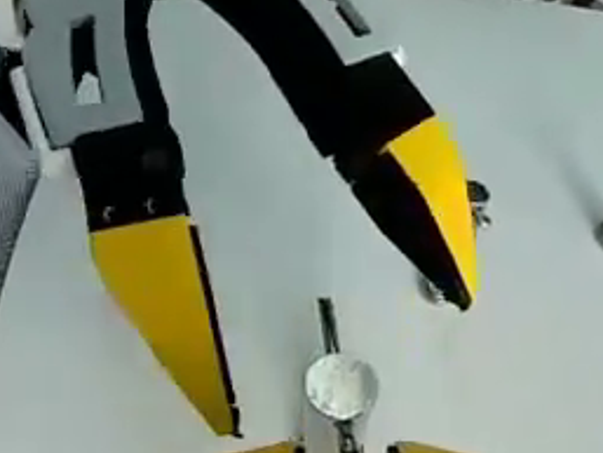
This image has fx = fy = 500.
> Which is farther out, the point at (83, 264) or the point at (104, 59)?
The point at (83, 264)
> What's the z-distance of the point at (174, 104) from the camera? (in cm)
33.3 centimeters
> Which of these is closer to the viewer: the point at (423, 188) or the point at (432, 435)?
The point at (423, 188)
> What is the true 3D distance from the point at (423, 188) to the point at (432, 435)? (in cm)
10.7 centimeters
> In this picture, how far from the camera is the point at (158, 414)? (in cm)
18.0 centimeters
